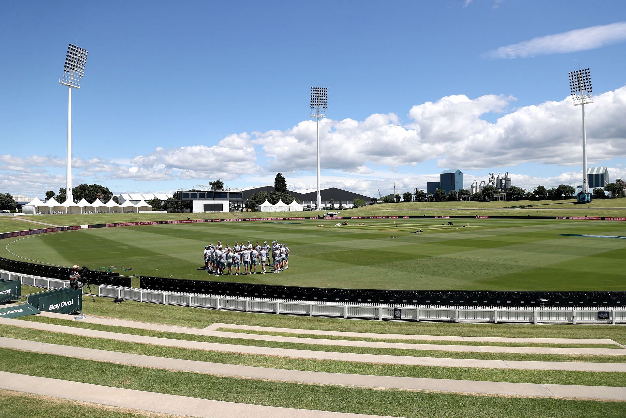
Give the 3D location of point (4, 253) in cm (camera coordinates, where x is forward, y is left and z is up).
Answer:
(3997, 3190, -460)

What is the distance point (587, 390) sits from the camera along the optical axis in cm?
827

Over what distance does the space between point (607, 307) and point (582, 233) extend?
44.8m

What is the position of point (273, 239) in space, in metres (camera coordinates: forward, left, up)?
(49.19, 5.04, -3.88)

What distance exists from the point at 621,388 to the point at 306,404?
6848mm

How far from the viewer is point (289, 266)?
29.4 meters

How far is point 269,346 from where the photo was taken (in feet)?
38.6

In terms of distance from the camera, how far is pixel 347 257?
3403cm

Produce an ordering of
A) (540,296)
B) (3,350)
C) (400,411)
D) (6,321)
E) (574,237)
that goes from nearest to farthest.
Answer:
(400,411) → (3,350) → (6,321) → (540,296) → (574,237)

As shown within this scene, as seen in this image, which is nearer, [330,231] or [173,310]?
[173,310]

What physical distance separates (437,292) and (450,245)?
26.7 metres

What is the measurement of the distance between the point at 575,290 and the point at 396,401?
60.6 ft

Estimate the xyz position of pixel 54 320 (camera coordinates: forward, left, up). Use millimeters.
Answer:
(13883, 9266, -3998)

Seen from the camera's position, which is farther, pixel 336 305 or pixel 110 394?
pixel 336 305

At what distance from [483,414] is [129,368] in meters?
7.91

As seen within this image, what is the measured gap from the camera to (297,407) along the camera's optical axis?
755 cm

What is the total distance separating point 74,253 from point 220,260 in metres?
20.9

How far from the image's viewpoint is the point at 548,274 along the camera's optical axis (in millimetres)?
25750

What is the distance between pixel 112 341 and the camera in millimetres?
11477

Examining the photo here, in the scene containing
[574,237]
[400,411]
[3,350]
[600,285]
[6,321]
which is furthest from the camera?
[574,237]

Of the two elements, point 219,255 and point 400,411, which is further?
point 219,255

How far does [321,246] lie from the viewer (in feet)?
138

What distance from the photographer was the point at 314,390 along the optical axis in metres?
8.25
